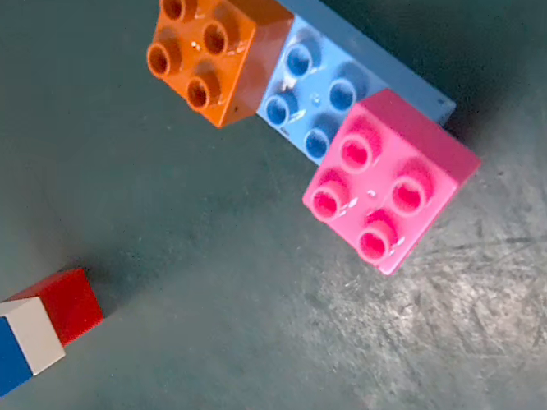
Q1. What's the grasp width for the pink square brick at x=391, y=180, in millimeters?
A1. about 31mm

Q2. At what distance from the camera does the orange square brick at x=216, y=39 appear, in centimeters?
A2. about 15.5cm

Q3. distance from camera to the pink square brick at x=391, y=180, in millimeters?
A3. about 139mm

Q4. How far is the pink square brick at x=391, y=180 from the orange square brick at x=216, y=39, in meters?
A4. about 0.061m

